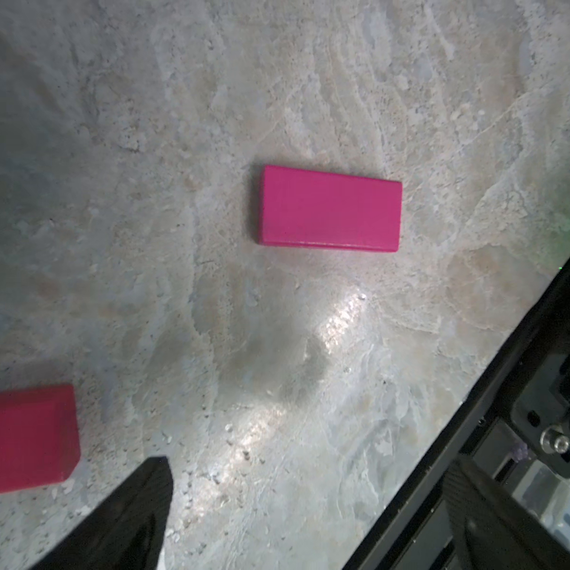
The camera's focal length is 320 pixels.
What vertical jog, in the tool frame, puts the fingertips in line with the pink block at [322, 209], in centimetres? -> 5.6 up
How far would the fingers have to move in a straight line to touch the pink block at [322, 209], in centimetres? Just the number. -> 8.9
